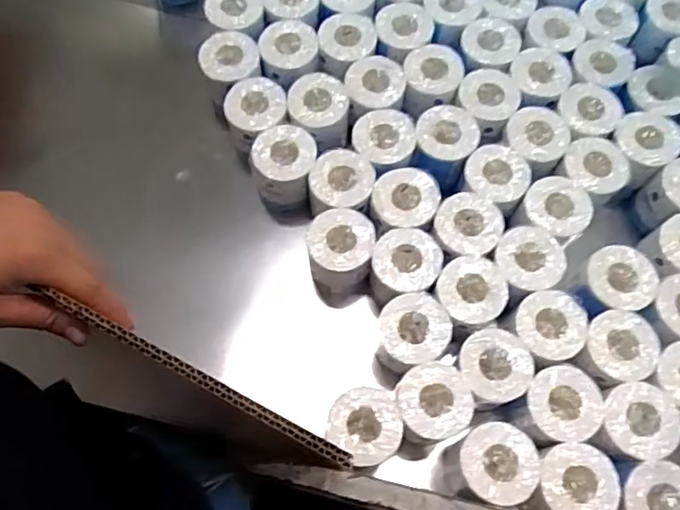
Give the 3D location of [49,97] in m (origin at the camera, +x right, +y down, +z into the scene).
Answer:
(-0.607, -0.329, 1.197)

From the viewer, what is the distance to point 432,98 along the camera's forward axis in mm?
926

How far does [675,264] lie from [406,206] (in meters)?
0.395

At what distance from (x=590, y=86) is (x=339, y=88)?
409mm

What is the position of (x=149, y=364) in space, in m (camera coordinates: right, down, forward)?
(-0.226, 0.131, 0.680)

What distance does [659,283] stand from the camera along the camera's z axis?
2.658 ft

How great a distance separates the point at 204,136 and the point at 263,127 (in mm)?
166

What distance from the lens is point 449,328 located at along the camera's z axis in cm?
77.4

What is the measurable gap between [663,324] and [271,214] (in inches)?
23.99

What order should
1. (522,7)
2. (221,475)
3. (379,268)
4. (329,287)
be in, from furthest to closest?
(522,7), (329,287), (379,268), (221,475)

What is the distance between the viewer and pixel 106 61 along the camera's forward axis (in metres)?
1.197

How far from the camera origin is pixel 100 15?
1175 millimetres

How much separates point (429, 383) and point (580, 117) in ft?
1.639

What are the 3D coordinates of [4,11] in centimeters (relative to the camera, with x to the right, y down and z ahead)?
(-71.2, -51.6, 121.4)

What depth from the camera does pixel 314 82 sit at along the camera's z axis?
932 mm

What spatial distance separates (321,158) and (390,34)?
27.2 cm

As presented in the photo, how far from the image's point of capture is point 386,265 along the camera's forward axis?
809 millimetres

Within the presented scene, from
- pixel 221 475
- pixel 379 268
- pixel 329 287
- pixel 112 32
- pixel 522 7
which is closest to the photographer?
pixel 221 475

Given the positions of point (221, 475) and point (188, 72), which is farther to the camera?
point (188, 72)

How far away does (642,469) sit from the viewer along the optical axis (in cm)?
70.8

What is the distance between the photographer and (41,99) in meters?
1.205

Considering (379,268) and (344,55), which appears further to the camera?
(344,55)

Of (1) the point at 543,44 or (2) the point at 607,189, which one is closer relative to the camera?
(2) the point at 607,189
